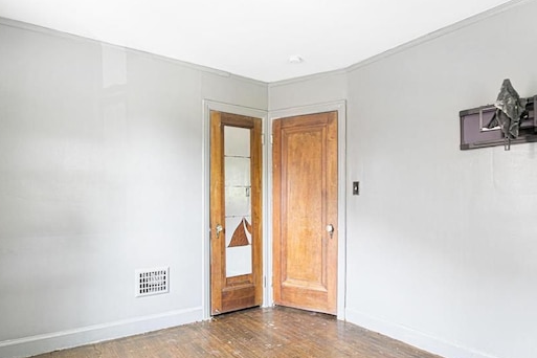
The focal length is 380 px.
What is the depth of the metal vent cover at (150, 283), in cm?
359.0
